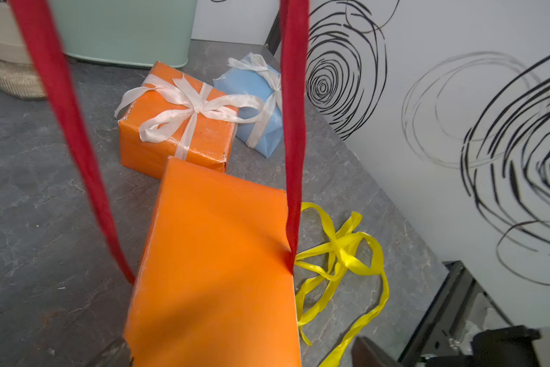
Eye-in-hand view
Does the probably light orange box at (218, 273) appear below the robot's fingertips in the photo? No.
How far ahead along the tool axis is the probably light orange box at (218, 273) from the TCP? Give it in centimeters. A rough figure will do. About 7 cm along the axis.
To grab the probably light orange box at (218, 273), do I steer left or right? Left for the probably light orange box at (218, 273).
